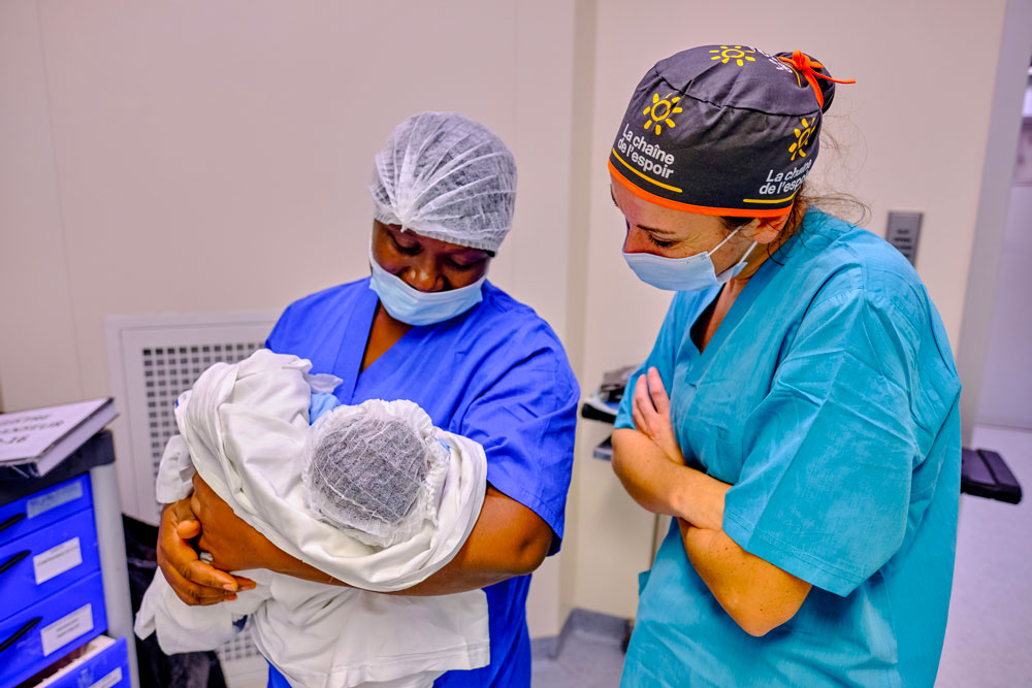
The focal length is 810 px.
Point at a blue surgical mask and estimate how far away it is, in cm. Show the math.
Location: (683, 269)
Endpoints: (632, 269), (744, 267)
Size in the image = sqrt((744 - 632)**2 + (269 - 267)**2) = 112 px
Physical size ~ 14.0 cm
Depth = focal length * physical size / size in the image = 810 * 14.0 / 112 = 101.2 cm
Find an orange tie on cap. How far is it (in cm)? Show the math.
Location: (812, 73)
Endpoints: (778, 58), (855, 83)
Size in the image = sqrt((855 - 778)**2 + (83 - 58)**2) = 81 px
Physical size ~ 9.1 cm
Depth = focal length * physical size / size in the image = 810 * 9.1 / 81 = 91.0 cm
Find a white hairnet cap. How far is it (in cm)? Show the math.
Location: (446, 181)
Endpoints: (382, 150), (512, 213)
Size in the image = sqrt((512 - 382)**2 + (213 - 150)**2) = 144 px
Physical size ~ 19.3 cm
Depth = focal length * physical size / size in the image = 810 * 19.3 / 144 = 108.6 cm
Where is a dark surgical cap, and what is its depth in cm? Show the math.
Location: (722, 130)
Endpoints: (609, 163), (832, 97)
Size in the image = sqrt((832 - 609)**2 + (163 - 97)**2) = 233 px
Physical size ~ 25.6 cm
Depth = focal length * physical size / size in the image = 810 * 25.6 / 233 = 89.0 cm
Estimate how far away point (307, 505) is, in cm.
85.5
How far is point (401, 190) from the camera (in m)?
1.060
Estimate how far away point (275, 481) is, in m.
0.856
